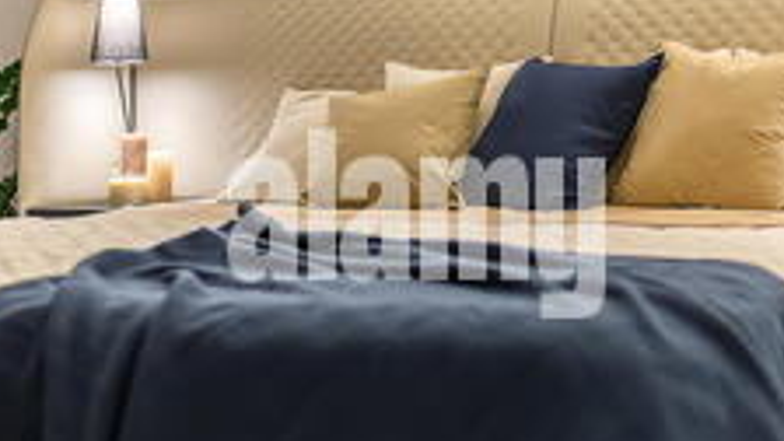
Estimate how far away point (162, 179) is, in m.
3.975
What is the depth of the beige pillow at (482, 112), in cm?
333.9
